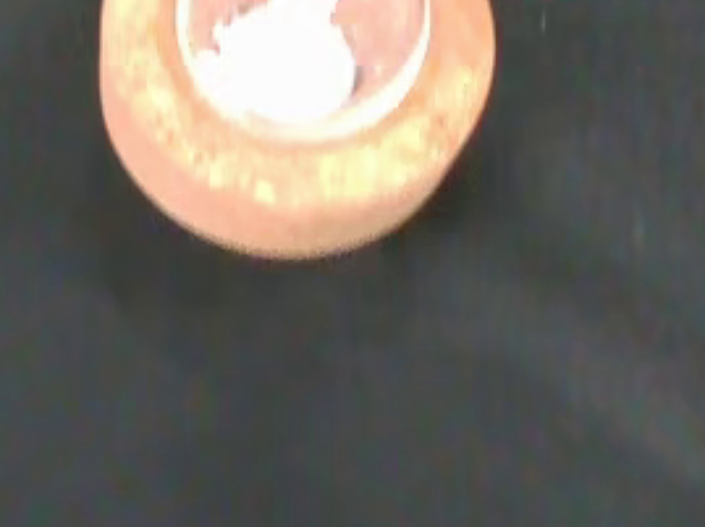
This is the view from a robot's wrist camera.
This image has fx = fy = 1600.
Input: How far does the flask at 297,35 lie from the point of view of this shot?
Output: It's about 0.304 m away.
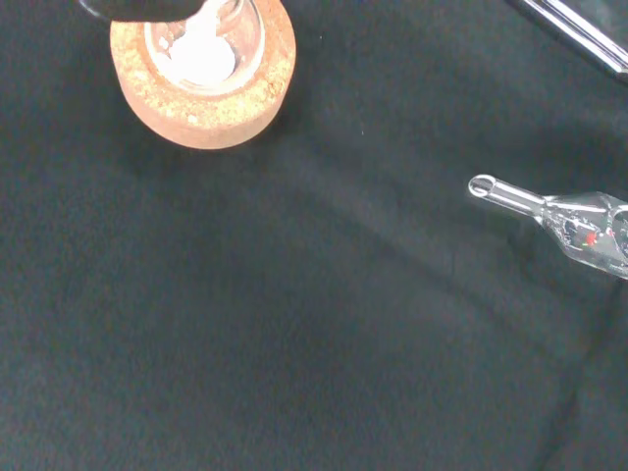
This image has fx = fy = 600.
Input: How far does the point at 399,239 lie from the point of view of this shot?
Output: It's about 0.294 m away.
